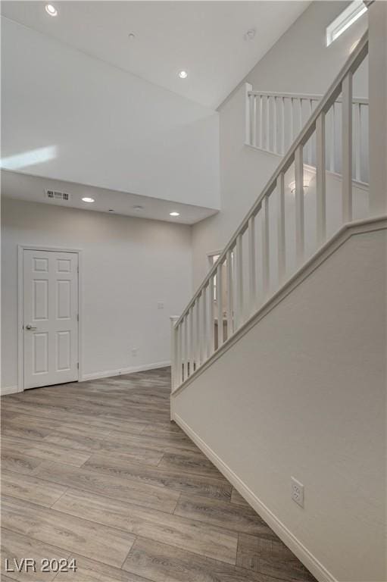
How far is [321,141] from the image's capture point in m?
1.20

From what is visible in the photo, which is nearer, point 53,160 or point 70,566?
point 70,566

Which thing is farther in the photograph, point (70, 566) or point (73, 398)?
point (73, 398)

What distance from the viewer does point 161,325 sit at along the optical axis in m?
4.89

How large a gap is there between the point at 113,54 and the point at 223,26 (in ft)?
5.03

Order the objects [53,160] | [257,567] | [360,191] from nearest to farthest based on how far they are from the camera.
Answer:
[257,567] < [360,191] < [53,160]

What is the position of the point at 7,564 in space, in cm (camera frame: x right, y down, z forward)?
(-100, 146, 133)

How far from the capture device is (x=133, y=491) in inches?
71.4

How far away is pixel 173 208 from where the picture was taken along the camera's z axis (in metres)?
4.14

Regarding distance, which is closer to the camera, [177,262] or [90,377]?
[90,377]

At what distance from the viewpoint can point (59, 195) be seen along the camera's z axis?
11.5 feet

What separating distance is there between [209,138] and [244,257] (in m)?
2.25

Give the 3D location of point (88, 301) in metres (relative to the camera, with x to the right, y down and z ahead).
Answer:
(-1.77, 0.17, 4.20)

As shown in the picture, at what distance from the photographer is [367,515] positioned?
1.01 meters

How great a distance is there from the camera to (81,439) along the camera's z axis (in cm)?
247

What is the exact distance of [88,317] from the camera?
4.18 metres

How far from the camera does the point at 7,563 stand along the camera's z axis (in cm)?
133

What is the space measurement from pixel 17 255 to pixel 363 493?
4420 millimetres

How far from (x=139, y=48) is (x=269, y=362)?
436cm

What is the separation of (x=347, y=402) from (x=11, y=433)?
311cm

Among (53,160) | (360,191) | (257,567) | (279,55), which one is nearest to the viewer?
(257,567)

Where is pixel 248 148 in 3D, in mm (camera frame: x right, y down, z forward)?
(805, -2068, 3617)

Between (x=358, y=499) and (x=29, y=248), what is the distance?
174 inches
